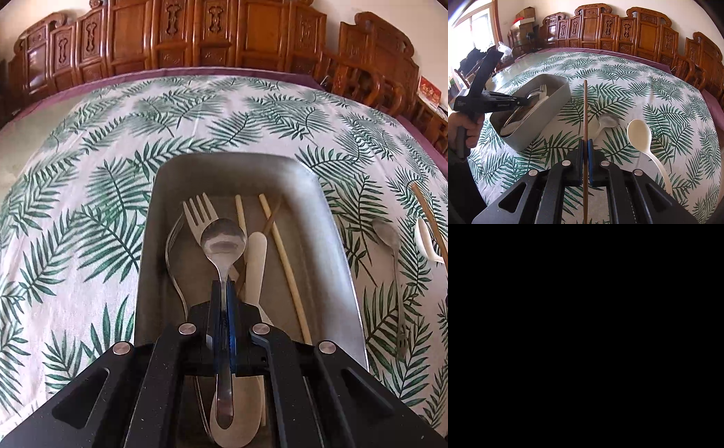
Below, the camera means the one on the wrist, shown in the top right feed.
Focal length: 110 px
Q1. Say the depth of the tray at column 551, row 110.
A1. 22.4 centimeters

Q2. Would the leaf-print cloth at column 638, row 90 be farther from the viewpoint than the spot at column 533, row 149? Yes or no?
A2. yes

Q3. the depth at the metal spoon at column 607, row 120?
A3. 22.4 centimeters

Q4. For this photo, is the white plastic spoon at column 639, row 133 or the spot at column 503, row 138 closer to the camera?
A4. the spot at column 503, row 138

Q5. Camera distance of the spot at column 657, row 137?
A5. 18.6 centimeters

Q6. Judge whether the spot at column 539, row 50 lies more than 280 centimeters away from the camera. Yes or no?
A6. no

